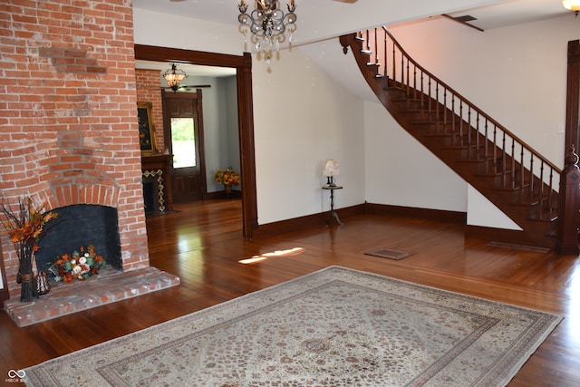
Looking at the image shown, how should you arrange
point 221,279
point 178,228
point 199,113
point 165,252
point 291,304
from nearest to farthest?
point 291,304 → point 221,279 → point 165,252 → point 178,228 → point 199,113

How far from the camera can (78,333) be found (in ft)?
12.3

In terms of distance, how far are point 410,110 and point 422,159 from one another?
4.51ft

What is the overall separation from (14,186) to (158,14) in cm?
269

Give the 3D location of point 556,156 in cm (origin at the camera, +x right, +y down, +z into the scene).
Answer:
(390, -54, 666)

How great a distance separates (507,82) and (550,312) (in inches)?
171

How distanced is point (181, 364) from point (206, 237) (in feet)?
13.6

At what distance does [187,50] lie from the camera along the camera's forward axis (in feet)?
19.7

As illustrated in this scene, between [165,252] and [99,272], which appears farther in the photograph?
[165,252]

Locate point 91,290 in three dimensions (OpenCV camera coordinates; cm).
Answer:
(-199, 97, 457)

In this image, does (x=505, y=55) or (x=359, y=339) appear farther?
(x=505, y=55)

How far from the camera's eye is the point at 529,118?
6883mm

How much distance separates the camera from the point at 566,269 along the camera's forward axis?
4977mm

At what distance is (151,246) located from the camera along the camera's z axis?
6773mm

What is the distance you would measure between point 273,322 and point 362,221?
4625 mm

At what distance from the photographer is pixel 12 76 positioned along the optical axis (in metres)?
4.28

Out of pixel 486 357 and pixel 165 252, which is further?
pixel 165 252

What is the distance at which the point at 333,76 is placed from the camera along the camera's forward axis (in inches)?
317

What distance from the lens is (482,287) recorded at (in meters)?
4.50

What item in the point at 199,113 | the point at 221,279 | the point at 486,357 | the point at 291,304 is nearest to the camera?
the point at 486,357

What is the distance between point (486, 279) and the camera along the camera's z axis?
474 centimetres

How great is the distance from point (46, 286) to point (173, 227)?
3.64m

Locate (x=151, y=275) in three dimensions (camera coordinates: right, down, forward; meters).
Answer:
(-1.52, 0.91, 5.02)
